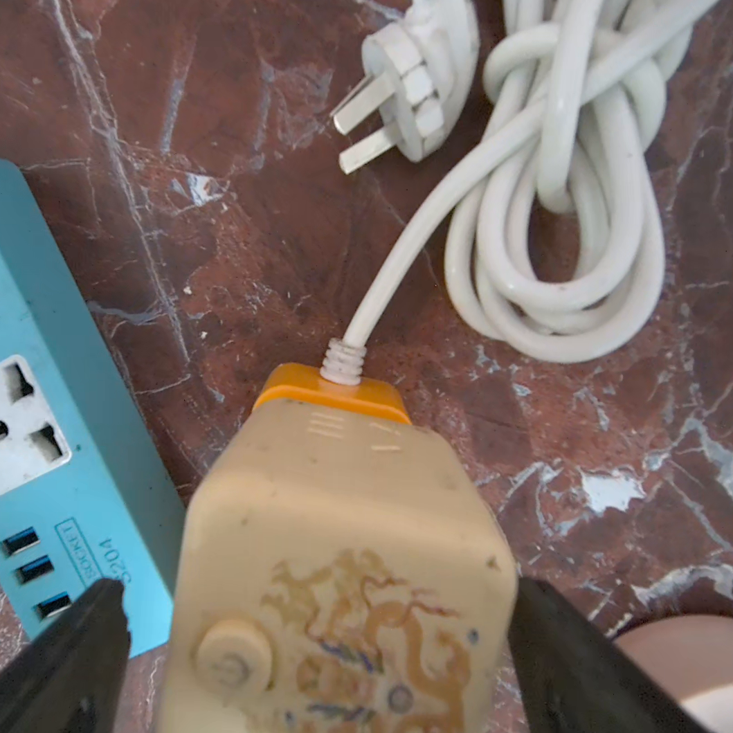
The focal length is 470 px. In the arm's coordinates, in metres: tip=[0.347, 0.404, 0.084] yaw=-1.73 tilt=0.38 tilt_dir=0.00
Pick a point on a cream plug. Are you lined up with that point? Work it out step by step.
Cream plug: at (336, 583)
Spot straight below the gripper: (320, 599)
Gap right in the picture ≈ 0.004 m
Gap up in the picture ≈ 0.015 m
Picture right, in the arm's axes = (cos(yaw), sin(yaw)) = (cos(-1.73), sin(-1.73)) = (-0.159, -0.987)
Picture up, in the arm's axes = (-sin(yaw), cos(yaw)) = (0.987, -0.159)
Move = gap right × picture right + gap up × picture up = 0.004 × (-0.159, -0.987) + 0.015 × (0.987, -0.159) = (0.014, -0.006) m
New position = tip + move = (0.347, 0.404) + (0.014, -0.006) = (0.361, 0.398) m
Length of the move = √(0.014² + (-0.006)²) = 0.015 m
Lined up (within 0.02 m)? 0.015 < 0.02, so yes
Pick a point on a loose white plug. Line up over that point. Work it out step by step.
Loose white plug: at (410, 88)
Spot straight below the gripper: (320, 599)
Gap right in the picture ≈ 0.020 m
Gap up in the picture ≈ 0.109 m
Picture right, in the arm's axes = (cos(yaw), sin(yaw)) = (cos(-1.73), sin(-1.73)) = (-0.159, -0.987)
Picture up, in the arm's axes = (-sin(yaw), cos(yaw)) = (0.987, -0.159)
Move = gap right × picture right + gap up × picture up = 0.020 × (-0.159, -0.987) + 0.109 × (0.987, -0.159) = (0.104, -0.037) m
New position = tip + move = (0.347, 0.404) + (0.104, -0.037) = (0.451, 0.367) m
Length of the move = √(0.104² + (-0.037)²) = 0.110 m
Lined up before the move (within 0.02 m)? 0.110 ≥ 0.02, so no
